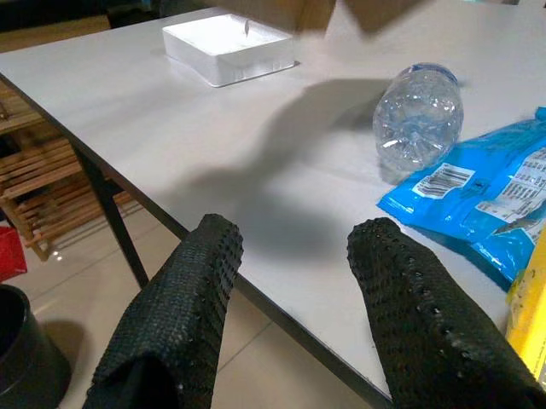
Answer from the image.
Q: In three-dimensional space, how far apart are the spot at (241,249) and the bottle @ (418,115)? Measure in inches. A rough figure will do. Number only.
A: 6
Q: Along the viewing direction, how far away is the bottle @ (418,115)? Measure in inches. A rough figure will do. Number only.
A: 8
Q: Is it the spot at (42,26) or the spot at (283,106) that's farther from the camera?
A: spot at (42,26)
Q: Depth difference? the spot at (188,34) vs. the spot at (241,249). Measure in inches. A rough figure will do. Number only.
A: 12
